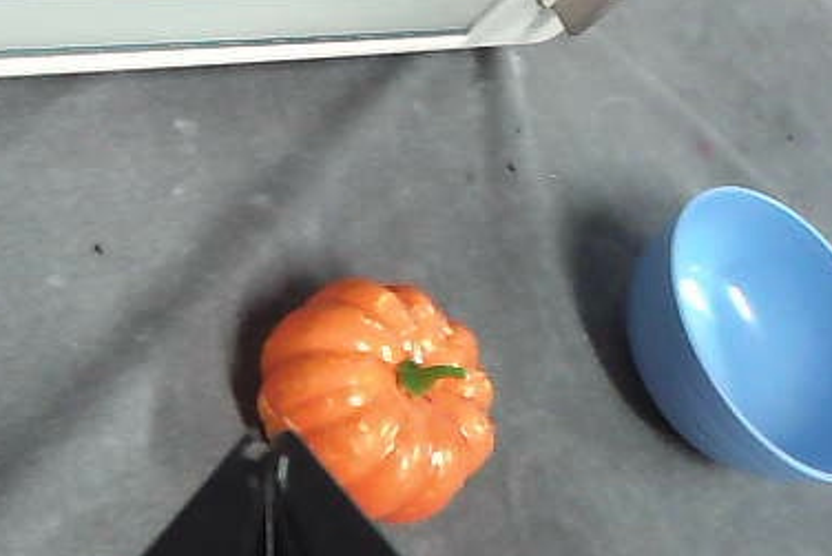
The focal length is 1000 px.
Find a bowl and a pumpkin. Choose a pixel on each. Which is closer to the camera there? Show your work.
Bowl: pixel (764, 355), depth ≈ 49.4 cm
Pumpkin: pixel (379, 382), depth ≈ 33.2 cm
Depths: 33.2 < 49.4
Answer: pumpkin
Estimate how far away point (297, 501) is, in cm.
9.9
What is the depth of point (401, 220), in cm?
43.8
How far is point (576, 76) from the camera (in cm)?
54.7
